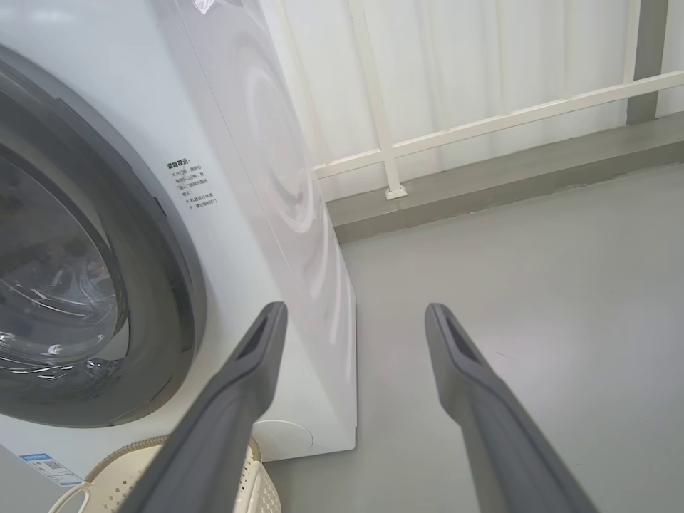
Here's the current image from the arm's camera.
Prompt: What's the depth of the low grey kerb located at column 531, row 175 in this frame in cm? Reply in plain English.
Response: It's about 115.3 cm away.

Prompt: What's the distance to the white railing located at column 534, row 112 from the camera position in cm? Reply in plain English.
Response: Depth: 119.7 cm.

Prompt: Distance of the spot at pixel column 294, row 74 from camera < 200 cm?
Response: yes

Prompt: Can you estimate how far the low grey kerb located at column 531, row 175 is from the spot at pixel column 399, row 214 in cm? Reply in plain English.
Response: Around 44.3 cm, point to point.

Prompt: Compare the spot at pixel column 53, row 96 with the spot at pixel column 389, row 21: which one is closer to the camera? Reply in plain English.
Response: The nearer one is the spot at pixel column 53, row 96.

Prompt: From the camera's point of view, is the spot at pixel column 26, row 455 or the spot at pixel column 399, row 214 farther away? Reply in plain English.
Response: The spot at pixel column 399, row 214 is more distant.

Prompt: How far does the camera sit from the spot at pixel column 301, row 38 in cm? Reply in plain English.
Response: The camera is 117.1 cm from the spot at pixel column 301, row 38.

